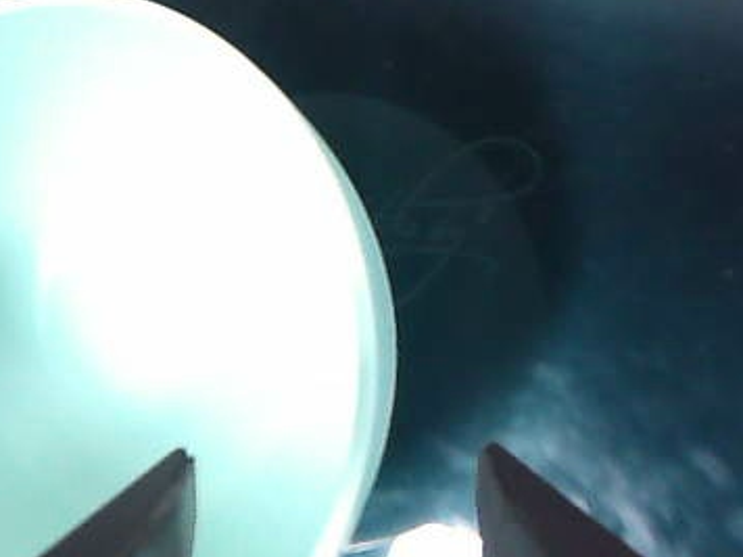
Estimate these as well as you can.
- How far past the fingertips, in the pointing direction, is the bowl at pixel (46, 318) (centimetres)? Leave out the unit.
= 8.4
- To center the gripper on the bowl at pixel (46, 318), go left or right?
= left
